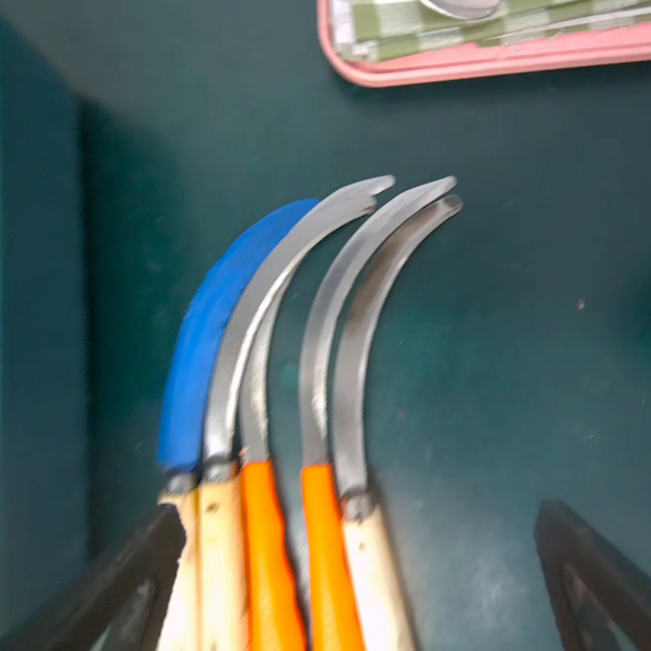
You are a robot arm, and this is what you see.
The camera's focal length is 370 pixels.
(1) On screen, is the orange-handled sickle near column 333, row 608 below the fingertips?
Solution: Yes.
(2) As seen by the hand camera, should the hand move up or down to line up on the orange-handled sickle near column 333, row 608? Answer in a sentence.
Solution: From the wrist cam's viewpoint, getting the tool on the orange-handled sickle near column 333, row 608 means going down.
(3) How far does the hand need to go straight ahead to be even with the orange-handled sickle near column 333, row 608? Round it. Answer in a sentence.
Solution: Ignoring sideways offset, the orange-handled sickle near column 333, row 608 is ahead of the fingertips along the tool axis by 4 cm.
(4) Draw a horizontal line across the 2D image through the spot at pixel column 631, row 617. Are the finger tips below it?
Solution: No.
